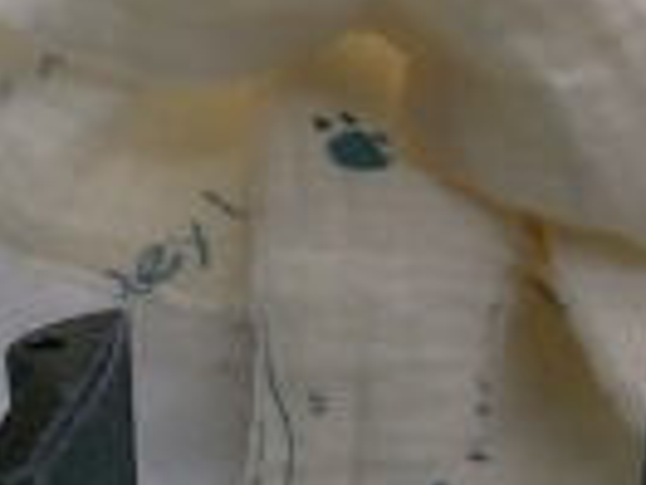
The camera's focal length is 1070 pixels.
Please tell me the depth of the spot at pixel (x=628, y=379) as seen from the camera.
approximately 169 millimeters

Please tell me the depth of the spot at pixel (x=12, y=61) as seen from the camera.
approximately 184 millimeters

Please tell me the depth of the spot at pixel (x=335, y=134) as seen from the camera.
approximately 180 millimeters

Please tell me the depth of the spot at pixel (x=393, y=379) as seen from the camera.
approximately 169 millimeters

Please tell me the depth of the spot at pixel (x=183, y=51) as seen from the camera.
approximately 174 millimeters

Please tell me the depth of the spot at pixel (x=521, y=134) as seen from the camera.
approximately 172 millimeters

